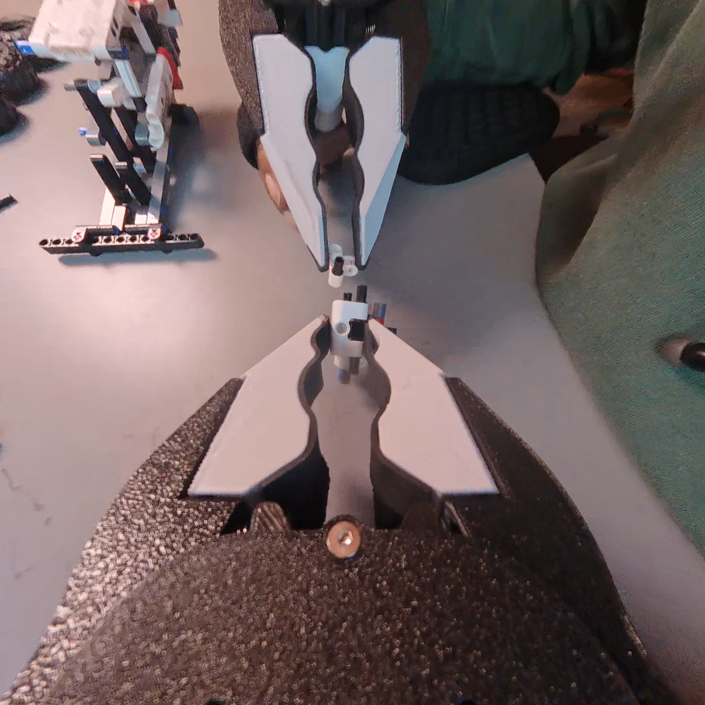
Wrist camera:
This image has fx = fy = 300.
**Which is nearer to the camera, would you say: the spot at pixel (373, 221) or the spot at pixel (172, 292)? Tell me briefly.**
the spot at pixel (373, 221)

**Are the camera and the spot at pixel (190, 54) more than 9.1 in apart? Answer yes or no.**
Yes.

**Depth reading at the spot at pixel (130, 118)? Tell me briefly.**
Looks like 7.8 in.

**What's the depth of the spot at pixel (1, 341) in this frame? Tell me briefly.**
Close to 7.0 in.

